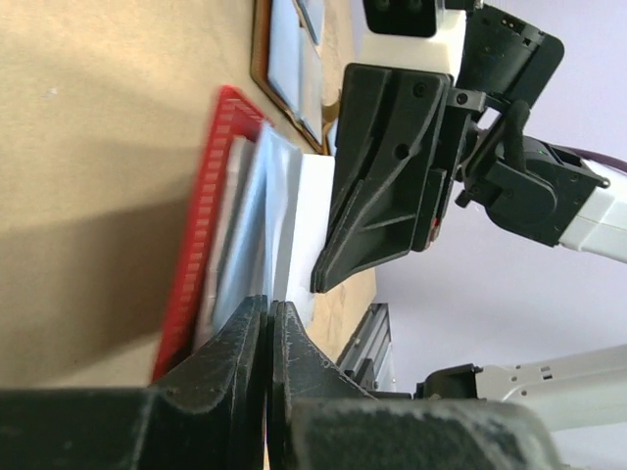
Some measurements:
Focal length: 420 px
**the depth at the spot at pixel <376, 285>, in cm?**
It's about 78.0 cm away.

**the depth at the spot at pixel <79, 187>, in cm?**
It's about 15.4 cm away.

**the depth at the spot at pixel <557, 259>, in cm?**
It's about 67.9 cm away.

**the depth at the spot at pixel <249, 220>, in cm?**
It's about 14.4 cm away.

